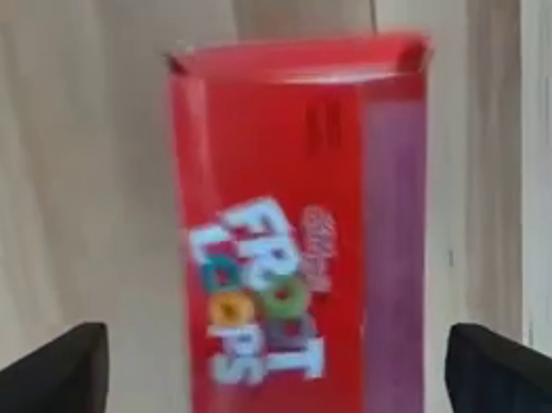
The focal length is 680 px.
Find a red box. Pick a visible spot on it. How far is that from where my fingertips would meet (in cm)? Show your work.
Where the fingertips would meet: at (287, 357), depth ≈ 11.0 cm
Red box: at (296, 110), depth ≈ 9.6 cm
Ahead = object depth − fingertip depth = 9.6 − 11.0 = -1.4 cm
Right of the fingertips ≈ 0.0 cm
Down from the fingertips ≈ -3.7 cm
Straight-line distance = √(ahead² + right² + down²) = √((-1.4)² + 0.0² + (-3.7)²) = 4.0 cm
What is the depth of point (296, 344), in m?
0.104
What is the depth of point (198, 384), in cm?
10.9
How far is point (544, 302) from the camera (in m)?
0.234
